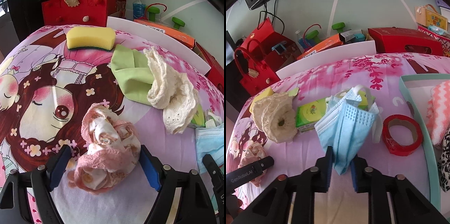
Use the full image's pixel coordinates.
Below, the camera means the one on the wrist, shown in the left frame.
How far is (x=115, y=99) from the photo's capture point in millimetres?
140

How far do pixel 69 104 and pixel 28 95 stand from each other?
71 millimetres

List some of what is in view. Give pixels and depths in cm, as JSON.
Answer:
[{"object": "pink cloth", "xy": [109, 150], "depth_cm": 7.1}]

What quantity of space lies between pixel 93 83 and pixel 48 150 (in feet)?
0.35

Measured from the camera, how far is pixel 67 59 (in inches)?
6.33

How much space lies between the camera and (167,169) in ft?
0.22

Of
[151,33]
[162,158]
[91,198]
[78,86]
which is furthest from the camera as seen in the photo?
[151,33]

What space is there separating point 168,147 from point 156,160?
0.06 metres

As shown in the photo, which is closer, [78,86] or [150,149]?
[150,149]

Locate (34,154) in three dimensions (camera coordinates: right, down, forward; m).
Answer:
(-0.093, 0.050, 0.093)

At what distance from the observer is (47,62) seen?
5.88 inches

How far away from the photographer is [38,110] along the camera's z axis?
4.56 inches

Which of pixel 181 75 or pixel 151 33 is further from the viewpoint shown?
pixel 151 33

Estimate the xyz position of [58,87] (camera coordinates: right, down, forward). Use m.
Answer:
(-0.075, -0.036, 0.135)

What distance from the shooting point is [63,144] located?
0.11 m

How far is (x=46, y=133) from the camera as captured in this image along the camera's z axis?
0.11m

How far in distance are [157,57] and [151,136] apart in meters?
0.09

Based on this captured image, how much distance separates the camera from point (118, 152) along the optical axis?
7.2cm
